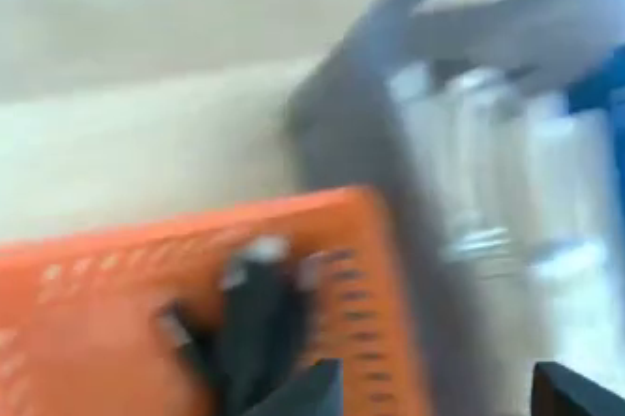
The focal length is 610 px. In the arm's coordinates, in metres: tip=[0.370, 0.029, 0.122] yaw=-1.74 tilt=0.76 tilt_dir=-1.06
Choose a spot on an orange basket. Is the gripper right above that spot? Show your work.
Orange basket: at (92, 398)
Going straight down, the gripper lands at: (212, 367)
Error right in the image ≈ -0.033 m
Error up in the image ≈ -0.010 m
Image right, in the arm's axes = (cos(yaw), sin(yaw)) = (cos(-1.74), sin(-1.74)) = (-0.168, -0.986)
Image up, in the arm's axes = (-sin(yaw), cos(yaw)) = (0.986, -0.168)
Move = error right × image right + error up × image up = -0.033 × (-0.168, -0.986) + (-0.010) × (0.986, -0.168) = (-0.004, 0.034) m
New position = tip + move = (0.370, 0.029) + (-0.004, 0.034) = (0.366, 0.063) m
Length of the move = √((-0.004)² + 0.034²) = 0.034 m
Lined up (within 0.02 m)? 0.034 ≥ 0.02, so no
